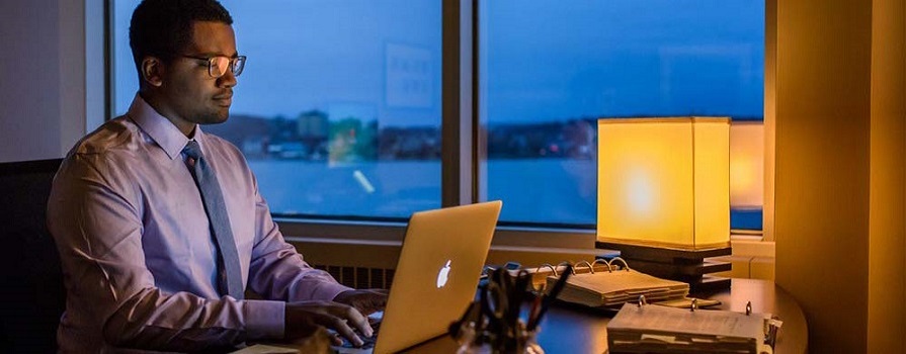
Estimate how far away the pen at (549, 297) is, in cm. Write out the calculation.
Edges: (568, 263), (525, 329)
Real size parallel to the image plane ≈ 9.3 cm
Size in the image = √((568 - 525)² + (329 - 263)²) = 79 px
Focal length ≈ 990 px
Distance = focal length · real size / size in the image = 990 · 9.3 / 79 = 116.5 cm
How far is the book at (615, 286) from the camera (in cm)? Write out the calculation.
Edges: (557, 296), (689, 286)
Real size parallel to the image plane ≈ 26.9 cm
Size in the image = √((689 - 557)² + (296 - 286)²) = 132 px
Distance = focal length · real size / size in the image = 990 · 26.9 / 132 = 201.8 cm
